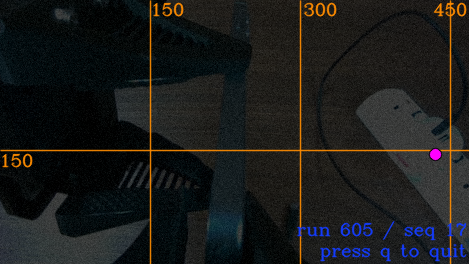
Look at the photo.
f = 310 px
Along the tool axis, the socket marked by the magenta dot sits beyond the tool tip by 19.6 centimeters.
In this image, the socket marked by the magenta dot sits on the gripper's right.
